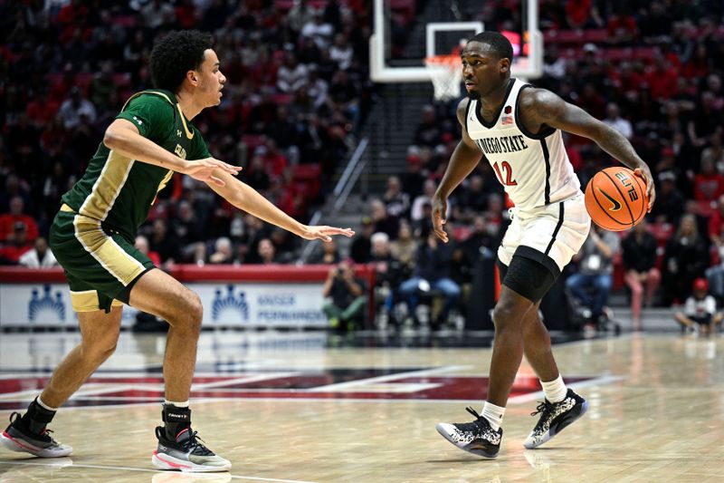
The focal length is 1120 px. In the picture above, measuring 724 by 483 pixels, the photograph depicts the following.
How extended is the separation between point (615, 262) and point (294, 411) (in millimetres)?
11624

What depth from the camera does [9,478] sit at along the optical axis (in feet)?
17.1

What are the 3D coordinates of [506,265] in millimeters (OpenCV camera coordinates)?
(808, 137, 6250)

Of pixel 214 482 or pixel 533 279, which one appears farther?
pixel 533 279

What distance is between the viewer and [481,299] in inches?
666

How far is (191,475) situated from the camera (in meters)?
5.28

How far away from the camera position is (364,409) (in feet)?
25.6

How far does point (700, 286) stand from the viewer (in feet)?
53.7

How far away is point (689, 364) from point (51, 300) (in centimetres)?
1131

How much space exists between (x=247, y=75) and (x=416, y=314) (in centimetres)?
867

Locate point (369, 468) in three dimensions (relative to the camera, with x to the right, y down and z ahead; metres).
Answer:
(0.04, 1.10, 5.39)

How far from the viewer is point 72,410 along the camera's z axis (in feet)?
25.5

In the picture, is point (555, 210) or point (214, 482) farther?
point (555, 210)

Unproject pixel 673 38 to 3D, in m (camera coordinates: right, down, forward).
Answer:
(6.21, -4.03, 22.23)

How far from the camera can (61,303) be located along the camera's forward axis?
18609 mm

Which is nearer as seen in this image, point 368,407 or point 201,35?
point 201,35

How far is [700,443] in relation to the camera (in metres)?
6.09

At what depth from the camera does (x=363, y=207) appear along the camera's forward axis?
69.5 ft

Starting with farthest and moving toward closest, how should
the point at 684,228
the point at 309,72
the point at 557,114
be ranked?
the point at 309,72
the point at 684,228
the point at 557,114

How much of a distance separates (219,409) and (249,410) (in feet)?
0.83

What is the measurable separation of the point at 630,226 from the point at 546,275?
21.8 inches

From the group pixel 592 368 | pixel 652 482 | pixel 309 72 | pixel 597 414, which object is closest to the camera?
pixel 652 482

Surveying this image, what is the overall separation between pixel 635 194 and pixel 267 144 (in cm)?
1646
